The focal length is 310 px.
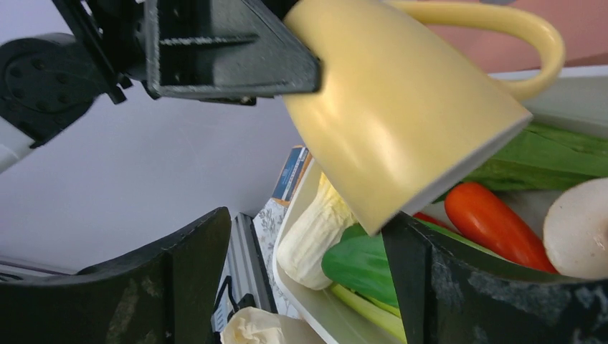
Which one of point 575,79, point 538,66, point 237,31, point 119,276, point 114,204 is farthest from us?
point 114,204

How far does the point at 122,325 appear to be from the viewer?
0.06 metres

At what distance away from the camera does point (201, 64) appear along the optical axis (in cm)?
14.6

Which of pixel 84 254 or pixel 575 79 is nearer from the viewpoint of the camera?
pixel 575 79

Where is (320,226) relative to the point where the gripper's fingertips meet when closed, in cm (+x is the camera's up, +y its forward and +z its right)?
(-3.8, 19.6, 1.5)

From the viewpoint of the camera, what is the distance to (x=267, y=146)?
639 millimetres

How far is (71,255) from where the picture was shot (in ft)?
2.06

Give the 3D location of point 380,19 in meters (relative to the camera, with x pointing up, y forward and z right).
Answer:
(0.063, 0.125, 0.030)

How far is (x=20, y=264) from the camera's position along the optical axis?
60.3 cm

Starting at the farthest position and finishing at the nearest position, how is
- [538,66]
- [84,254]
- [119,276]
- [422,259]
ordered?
[84,254] > [538,66] > [422,259] > [119,276]

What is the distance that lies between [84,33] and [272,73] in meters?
0.15

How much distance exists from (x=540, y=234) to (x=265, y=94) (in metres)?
0.26

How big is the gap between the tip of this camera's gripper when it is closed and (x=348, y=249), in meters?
0.14

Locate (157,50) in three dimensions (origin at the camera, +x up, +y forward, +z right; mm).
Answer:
(57, 141, -68)

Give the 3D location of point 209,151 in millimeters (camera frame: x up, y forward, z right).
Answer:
(47, 606, -190)

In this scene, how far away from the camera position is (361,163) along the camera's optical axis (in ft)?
0.39

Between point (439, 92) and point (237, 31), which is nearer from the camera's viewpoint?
point (439, 92)

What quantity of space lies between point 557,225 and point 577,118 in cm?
9.9

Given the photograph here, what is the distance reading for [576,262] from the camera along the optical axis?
8.08 inches

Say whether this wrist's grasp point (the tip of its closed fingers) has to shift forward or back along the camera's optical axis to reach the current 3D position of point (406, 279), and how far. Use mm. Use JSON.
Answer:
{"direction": "back", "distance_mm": 36}

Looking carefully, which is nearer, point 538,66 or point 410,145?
point 410,145

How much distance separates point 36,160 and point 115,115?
5.93 inches

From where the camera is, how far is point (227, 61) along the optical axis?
0.14 meters

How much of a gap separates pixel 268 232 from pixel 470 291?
1.744 feet

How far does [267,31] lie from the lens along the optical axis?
0.417ft

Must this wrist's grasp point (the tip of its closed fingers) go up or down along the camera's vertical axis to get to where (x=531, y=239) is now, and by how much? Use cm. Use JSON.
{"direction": "down", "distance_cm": 3.2}

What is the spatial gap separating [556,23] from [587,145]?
170mm
